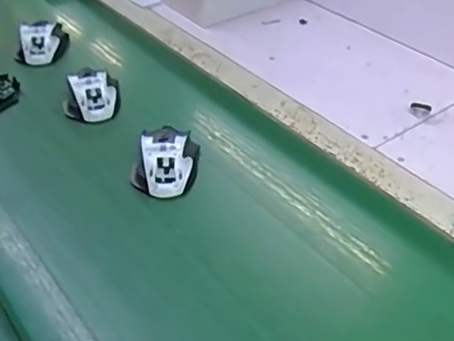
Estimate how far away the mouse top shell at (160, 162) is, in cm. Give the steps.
Endpoints: (165, 126), (165, 199)
Physical size ≈ 8.5 cm
Size in the image = 199 − 126 = 73 px
Focal length ≈ 550 px
Distance from the camera = focal length × physical size ÷ size in the image = 550 × 8.5 ÷ 73 = 64.0 cm
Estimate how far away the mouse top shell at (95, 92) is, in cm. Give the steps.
Endpoints: (64, 103), (120, 103)
Physical size ≈ 7.6 cm
Size in the image = 120 − 64 = 56 px
Distance from the camera = focal length × physical size ÷ size in the image = 550 × 7.6 ÷ 56 = 74.6 cm
